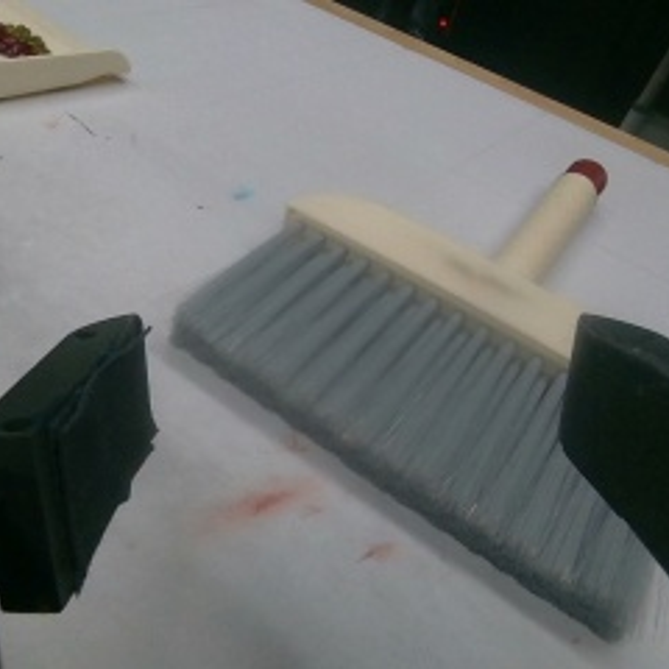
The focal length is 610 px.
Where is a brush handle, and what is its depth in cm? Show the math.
Location: (544, 232)
Edge pixels: (539, 207), (574, 234)
Size in pixels = √((574 - 539)² + (234 - 207)²) = 44 px
Physical size ≈ 2.0 cm
Distance = focal length × physical size / size in pixels = 610 × 2.0 / 44 = 27.7 cm
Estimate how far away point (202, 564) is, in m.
0.145
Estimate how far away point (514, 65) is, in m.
1.748
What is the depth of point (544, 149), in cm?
37.5
